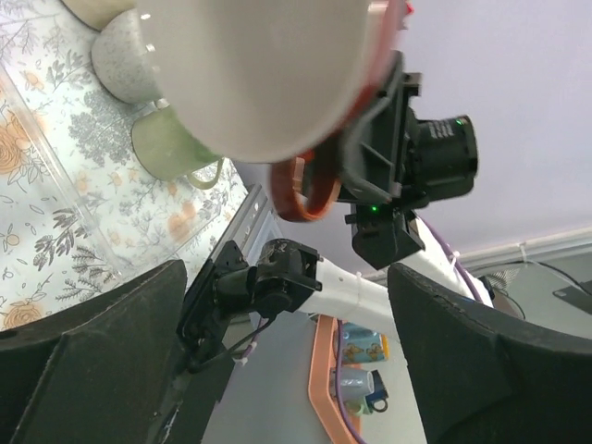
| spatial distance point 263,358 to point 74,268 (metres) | 0.353 |
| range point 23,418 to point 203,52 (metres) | 0.147 |
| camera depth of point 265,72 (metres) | 0.146 |
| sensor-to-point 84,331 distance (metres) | 0.077 |
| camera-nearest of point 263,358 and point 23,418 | point 23,418 |
